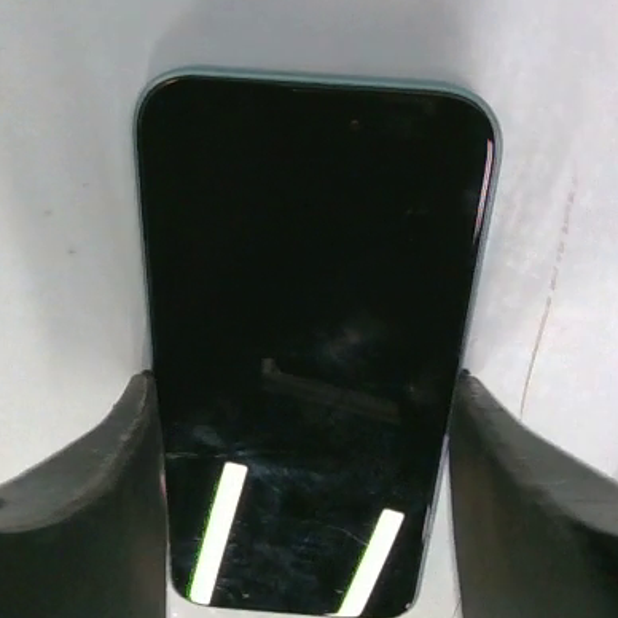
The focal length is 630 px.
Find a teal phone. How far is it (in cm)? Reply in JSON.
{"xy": [311, 222], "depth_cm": 12.9}
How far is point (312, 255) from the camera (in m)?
0.132
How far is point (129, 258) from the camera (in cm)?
14.1
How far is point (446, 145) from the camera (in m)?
0.122
